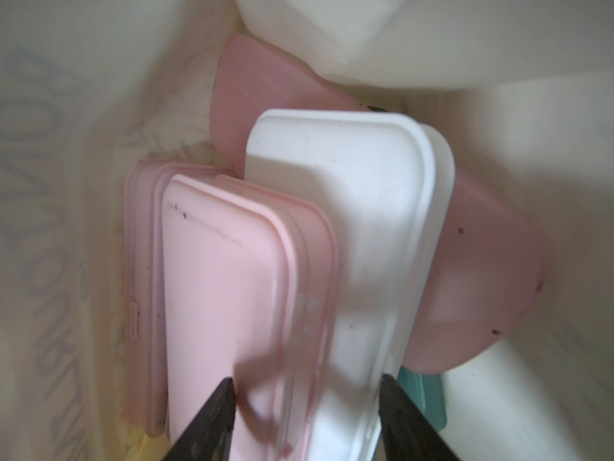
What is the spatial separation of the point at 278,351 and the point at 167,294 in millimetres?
74

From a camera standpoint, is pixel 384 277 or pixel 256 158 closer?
pixel 384 277

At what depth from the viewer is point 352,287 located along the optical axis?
0.087 m

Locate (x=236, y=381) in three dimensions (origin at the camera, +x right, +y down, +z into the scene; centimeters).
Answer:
(-2.5, 5.0, 8.9)

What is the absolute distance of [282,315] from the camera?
77 millimetres

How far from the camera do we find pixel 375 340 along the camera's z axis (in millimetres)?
87

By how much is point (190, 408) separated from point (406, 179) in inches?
5.14

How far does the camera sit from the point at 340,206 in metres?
0.087

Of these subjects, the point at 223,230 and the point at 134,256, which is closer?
the point at 223,230

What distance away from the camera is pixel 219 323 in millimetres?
92

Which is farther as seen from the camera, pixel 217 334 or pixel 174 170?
pixel 174 170

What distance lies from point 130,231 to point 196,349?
0.075 metres

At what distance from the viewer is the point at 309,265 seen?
8.0cm

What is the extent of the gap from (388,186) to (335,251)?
0.025 metres

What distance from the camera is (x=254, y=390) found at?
0.085 metres

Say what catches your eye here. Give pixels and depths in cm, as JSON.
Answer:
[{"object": "pink case", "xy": [223, 279], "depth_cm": 8.8}, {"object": "white case", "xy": [336, 199], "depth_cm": 8.7}]

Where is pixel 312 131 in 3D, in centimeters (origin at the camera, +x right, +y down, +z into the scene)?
(0.2, -3.2, 9.2)

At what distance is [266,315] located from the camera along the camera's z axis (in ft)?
0.254
